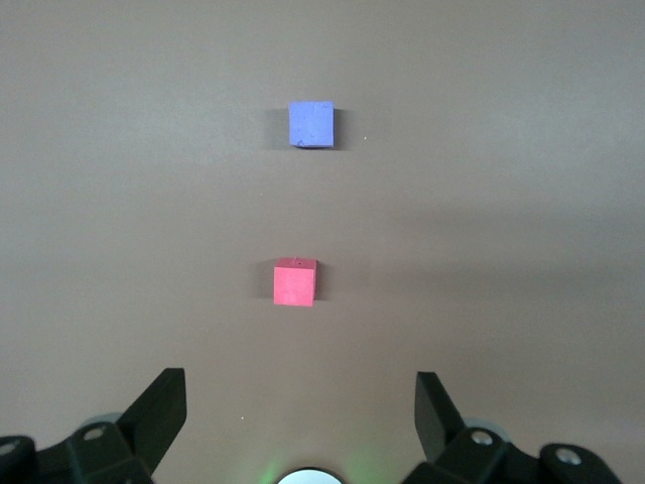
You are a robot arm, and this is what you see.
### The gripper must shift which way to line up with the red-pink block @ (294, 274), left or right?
It's left for the red-pink block @ (294, 274).

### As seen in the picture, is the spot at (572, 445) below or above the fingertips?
The spot at (572, 445) appears below the fingertips in the picture.

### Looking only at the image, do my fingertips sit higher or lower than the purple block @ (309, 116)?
The fingertips are lower in the image.

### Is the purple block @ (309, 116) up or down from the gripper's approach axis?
Go up.

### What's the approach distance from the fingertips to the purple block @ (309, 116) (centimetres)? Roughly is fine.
Roughly 40 cm ahead of the tips.

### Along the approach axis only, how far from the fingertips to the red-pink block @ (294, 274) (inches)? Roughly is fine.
17 in forward.

